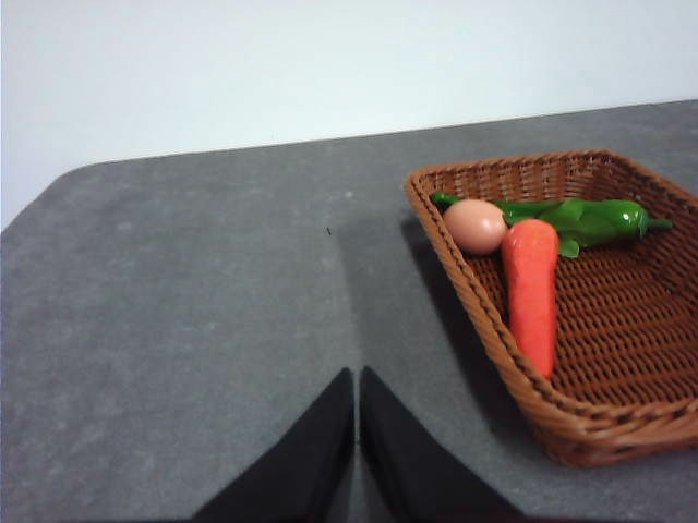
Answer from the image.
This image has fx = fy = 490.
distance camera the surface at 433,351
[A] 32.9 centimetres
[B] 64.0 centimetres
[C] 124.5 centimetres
[A] 32.9 centimetres
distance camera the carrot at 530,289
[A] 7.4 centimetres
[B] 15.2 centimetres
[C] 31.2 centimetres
[C] 31.2 centimetres
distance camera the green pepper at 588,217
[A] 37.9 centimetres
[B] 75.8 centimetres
[A] 37.9 centimetres
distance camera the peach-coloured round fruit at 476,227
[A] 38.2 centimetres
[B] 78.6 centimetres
[A] 38.2 centimetres
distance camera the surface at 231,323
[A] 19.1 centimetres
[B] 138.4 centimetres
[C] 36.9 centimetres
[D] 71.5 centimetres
[C] 36.9 centimetres
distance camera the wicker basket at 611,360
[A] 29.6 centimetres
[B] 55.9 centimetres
[A] 29.6 centimetres
